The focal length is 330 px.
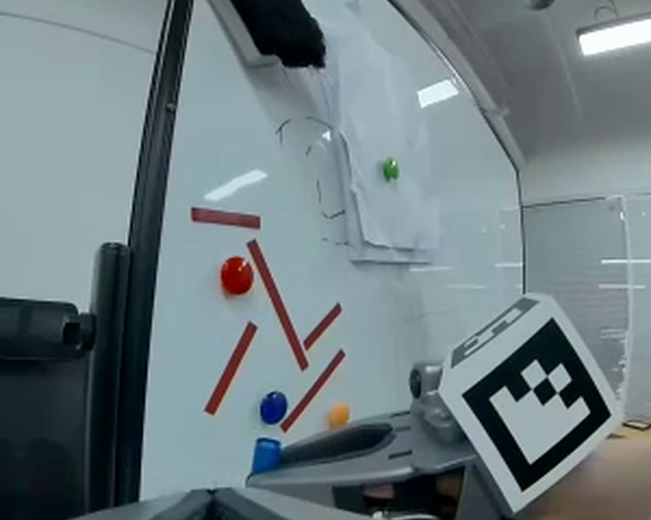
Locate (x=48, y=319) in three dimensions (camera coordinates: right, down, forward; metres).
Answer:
(-0.156, 0.029, 0.141)

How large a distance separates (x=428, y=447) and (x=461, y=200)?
1.924ft

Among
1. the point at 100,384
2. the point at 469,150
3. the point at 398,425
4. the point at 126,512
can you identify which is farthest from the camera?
the point at 469,150

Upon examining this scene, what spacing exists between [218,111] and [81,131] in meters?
0.11

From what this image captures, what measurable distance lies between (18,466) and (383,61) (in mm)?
619

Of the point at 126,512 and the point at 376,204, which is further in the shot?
the point at 376,204

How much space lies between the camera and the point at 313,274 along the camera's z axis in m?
0.32

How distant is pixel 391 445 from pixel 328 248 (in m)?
0.21

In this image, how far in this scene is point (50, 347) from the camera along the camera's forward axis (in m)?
0.14

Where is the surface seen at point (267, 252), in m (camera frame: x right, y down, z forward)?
(-0.047, -0.007, 0.279)

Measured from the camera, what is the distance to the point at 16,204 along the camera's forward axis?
138mm

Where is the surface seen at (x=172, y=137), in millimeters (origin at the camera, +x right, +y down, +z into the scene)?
(-106, -96, 223)

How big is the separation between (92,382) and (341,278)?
0.26m

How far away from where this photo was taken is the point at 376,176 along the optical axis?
42.1 centimetres

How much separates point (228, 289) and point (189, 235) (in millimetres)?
50

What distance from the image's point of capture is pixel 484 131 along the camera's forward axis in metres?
0.90

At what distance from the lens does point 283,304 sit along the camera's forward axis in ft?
0.94

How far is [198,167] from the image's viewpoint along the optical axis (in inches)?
9.33

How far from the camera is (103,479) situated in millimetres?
141

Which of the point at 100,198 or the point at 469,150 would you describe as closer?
the point at 100,198

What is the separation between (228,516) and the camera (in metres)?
0.07

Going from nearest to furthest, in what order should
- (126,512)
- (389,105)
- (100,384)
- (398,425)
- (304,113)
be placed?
(126,512), (100,384), (398,425), (304,113), (389,105)

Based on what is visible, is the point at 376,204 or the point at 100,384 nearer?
the point at 100,384
